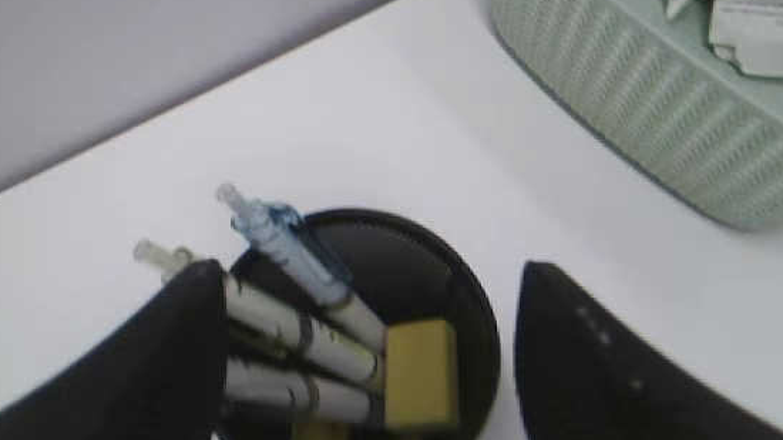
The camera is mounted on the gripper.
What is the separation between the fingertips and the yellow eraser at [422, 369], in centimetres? Estimated at 11.1 cm.
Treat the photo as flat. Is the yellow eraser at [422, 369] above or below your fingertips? In the photo, the yellow eraser at [422, 369] is below the fingertips.
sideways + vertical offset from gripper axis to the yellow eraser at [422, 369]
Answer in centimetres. Move the gripper 1.8 cm right and 7.8 cm down.
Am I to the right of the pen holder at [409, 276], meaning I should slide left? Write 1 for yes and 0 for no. 0
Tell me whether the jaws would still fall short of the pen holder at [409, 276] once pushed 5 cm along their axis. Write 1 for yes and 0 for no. 1
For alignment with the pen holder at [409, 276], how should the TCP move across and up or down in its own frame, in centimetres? The alignment correction needed for the pen holder at [409, 276] in the gripper frame is 1.5 cm right and 5.7 cm down.
